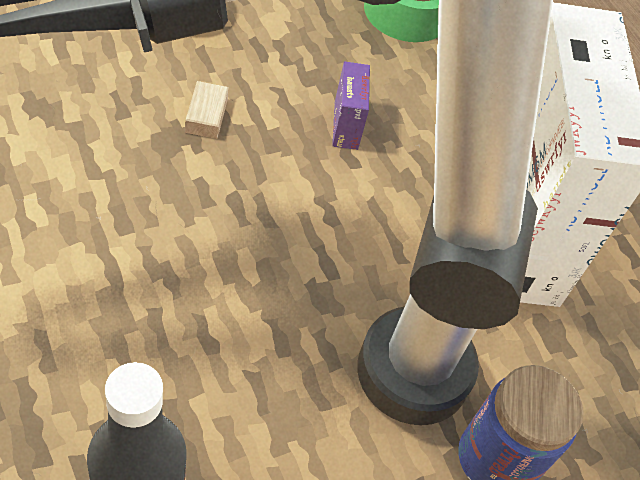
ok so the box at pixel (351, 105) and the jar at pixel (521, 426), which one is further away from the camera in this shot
The box.
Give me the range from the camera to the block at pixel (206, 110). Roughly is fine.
89 cm.
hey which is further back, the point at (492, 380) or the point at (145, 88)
The point at (145, 88).
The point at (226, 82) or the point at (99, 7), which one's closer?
The point at (99, 7).
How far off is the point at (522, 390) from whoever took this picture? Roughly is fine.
66 cm.
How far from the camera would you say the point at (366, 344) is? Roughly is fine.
75 cm.
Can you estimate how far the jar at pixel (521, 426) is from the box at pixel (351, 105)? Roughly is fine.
36 cm.
